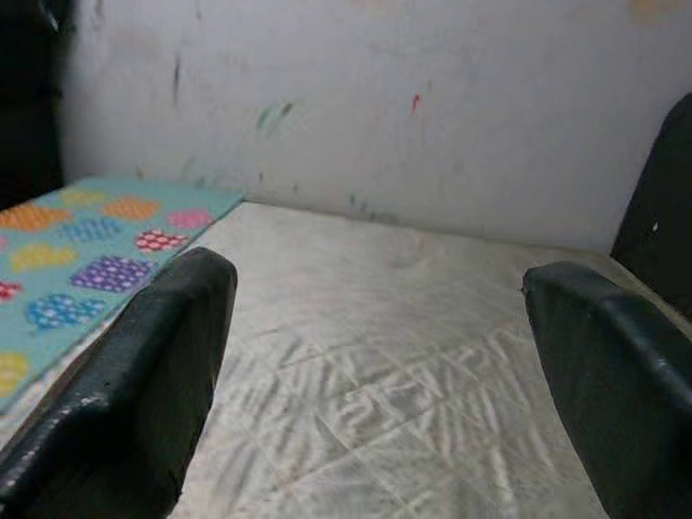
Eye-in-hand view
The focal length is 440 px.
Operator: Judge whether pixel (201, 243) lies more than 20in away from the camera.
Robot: yep
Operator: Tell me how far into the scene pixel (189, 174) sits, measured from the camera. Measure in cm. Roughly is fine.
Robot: 137cm
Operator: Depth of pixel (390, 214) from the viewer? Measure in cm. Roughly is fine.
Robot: 136cm
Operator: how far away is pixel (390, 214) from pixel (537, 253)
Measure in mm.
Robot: 442mm
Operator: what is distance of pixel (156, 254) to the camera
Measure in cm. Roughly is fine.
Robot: 97cm
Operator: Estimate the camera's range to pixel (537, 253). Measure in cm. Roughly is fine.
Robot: 129cm
